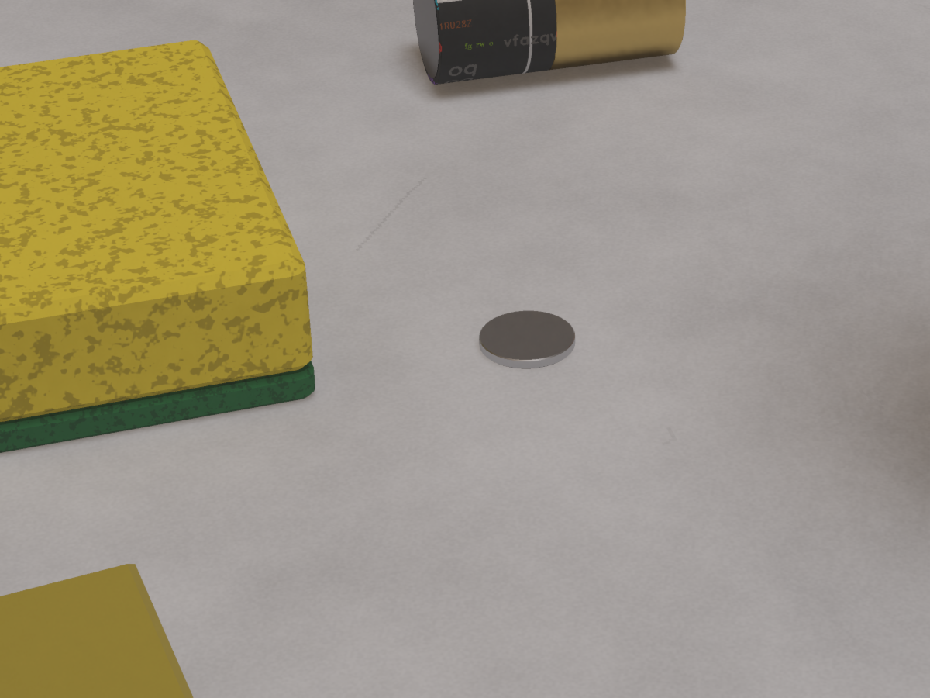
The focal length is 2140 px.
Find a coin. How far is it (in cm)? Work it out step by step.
Pixel: (527, 339)
Endpoints: (479, 339), (574, 339)
Apparent size = 574 - 479 = 95 px
Real size ≈ 1.9 cm
Distance from the camera = focal length × real size / apparent size = 2140 × 1.9 / 95 = 42.8 cm
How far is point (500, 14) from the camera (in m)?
0.506
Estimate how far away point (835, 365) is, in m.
0.411
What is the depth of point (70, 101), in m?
0.454
